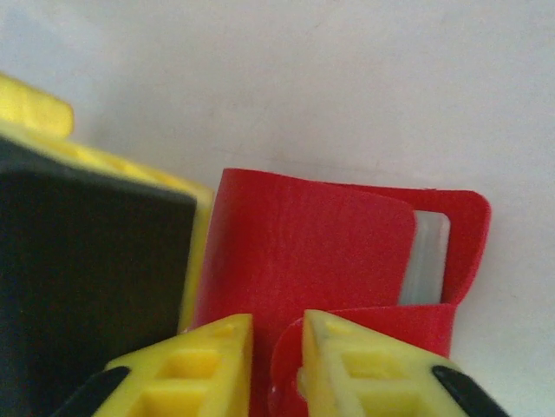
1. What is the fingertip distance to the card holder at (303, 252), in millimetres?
23
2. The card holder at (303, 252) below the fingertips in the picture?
no
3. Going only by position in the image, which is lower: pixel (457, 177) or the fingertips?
the fingertips
